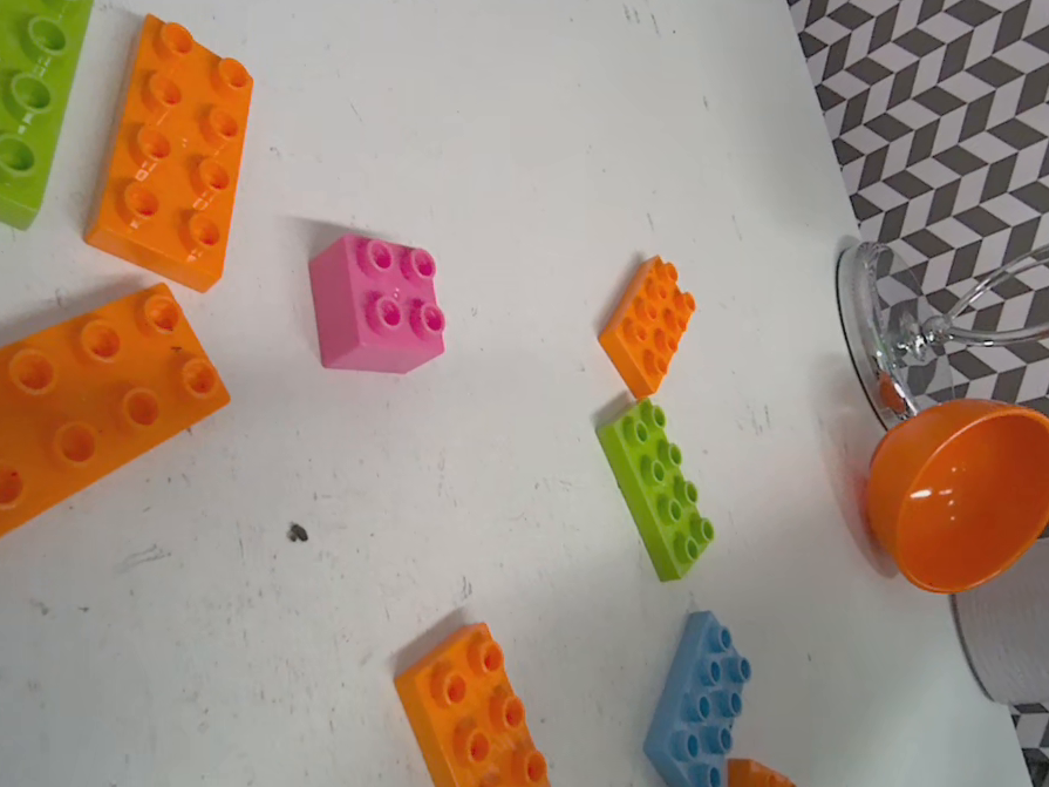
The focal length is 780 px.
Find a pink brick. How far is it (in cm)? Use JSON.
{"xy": [379, 319], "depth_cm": 21.6}
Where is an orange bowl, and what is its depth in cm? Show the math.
Location: (965, 475)
Endpoints: (915, 418), (1022, 555)
Apparent span = √((1022 − 915)² + (555 − 418)²) = 174 px
Physical span ≈ 10.1 cm
Distance = focal length × physical span ÷ apparent span = 780 × 10.1 ÷ 174 = 45.3 cm
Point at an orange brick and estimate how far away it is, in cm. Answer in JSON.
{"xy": [20, 427], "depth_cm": 16.0}
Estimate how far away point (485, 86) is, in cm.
32.4
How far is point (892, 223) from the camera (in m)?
0.67
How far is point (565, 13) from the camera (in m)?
0.39
